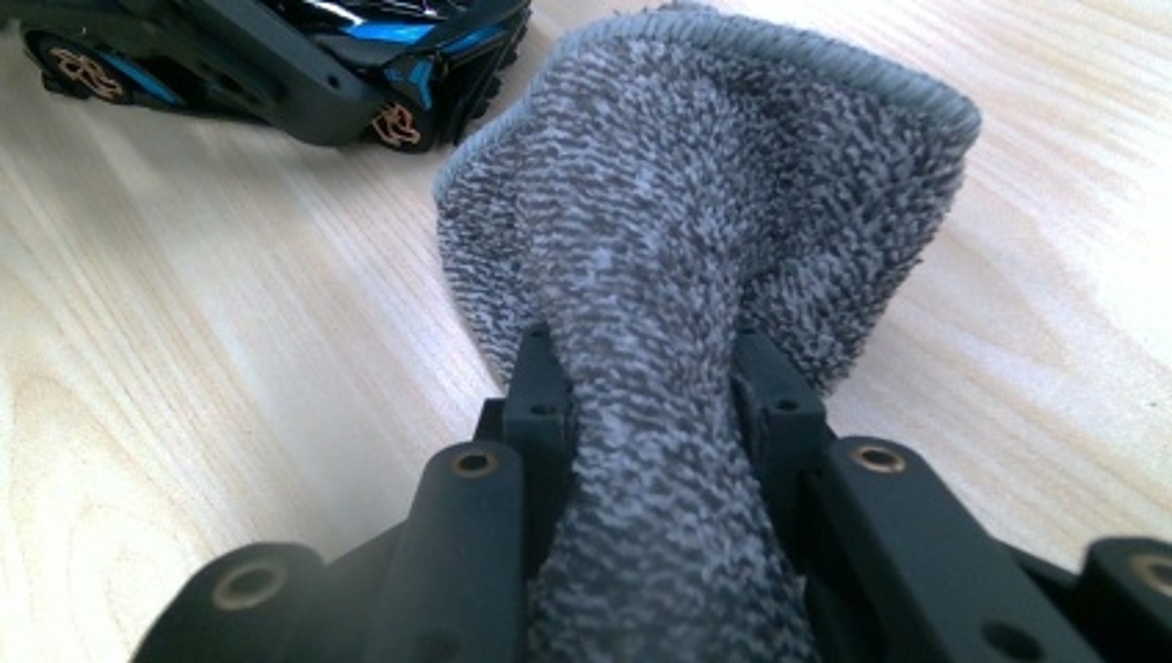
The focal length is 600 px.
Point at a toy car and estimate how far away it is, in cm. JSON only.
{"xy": [338, 70], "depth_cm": 13.0}
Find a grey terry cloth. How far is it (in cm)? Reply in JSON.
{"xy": [706, 186], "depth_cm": 8.6}
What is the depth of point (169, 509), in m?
0.119
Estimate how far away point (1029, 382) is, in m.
0.122
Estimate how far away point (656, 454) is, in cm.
7.0
